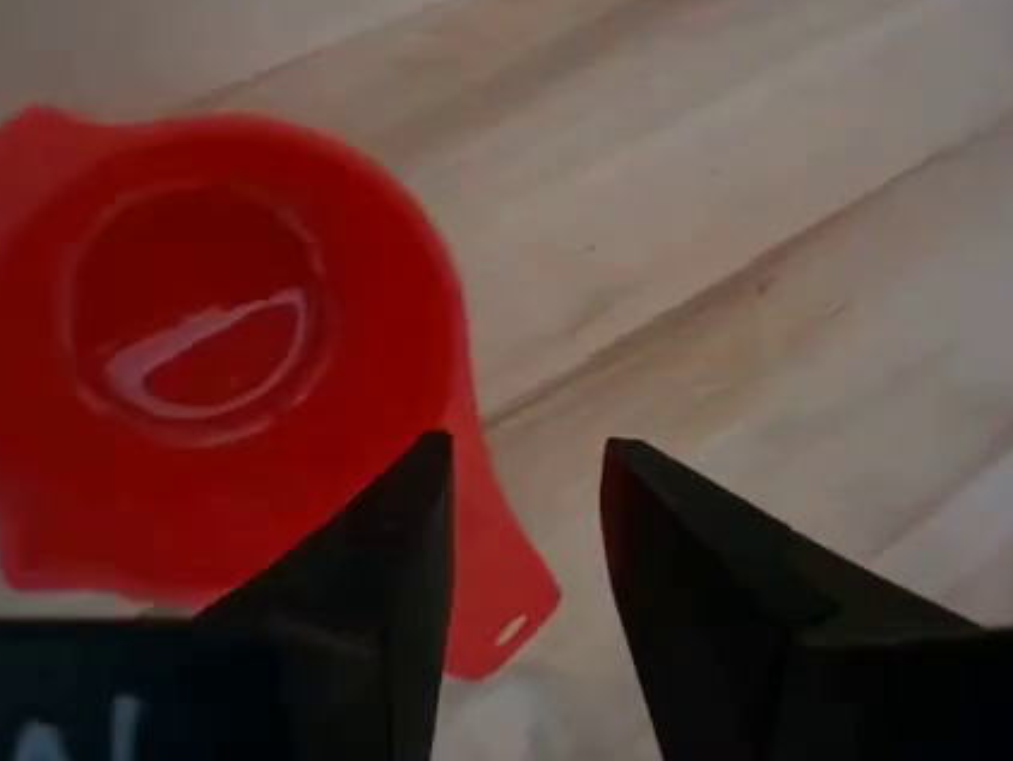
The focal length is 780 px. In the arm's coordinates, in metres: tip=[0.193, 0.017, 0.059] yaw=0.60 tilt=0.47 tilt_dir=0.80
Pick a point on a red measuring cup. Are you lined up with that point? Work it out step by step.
Red measuring cup: at (195, 416)
Where the gripper would land: (398, 371)
Offset right in the picture ≈ -0.038 m
Offset up in the picture ≈ -0.006 m
Picture right, in the arm's axes = (cos(yaw), sin(yaw)) = (cos(0.60), sin(0.60)) = (0.825, 0.565)
Picture up, in the arm's axes = (-sin(yaw), cos(yaw)) = (-0.565, 0.825)
Move = offset right × picture right + offset up × picture up = -0.038 × (0.825, 0.565) + (-0.006) × (-0.565, 0.825) = (-0.028, -0.026) m
Target = tip + move = (0.193, 0.017) + (-0.028, -0.026) = (0.165, -0.009) m
Distance to move = √((-0.028)² + (-0.026)²) = 0.038 m
Lined up (within 0.02 m)? 0.038 ≥ 0.02, so no
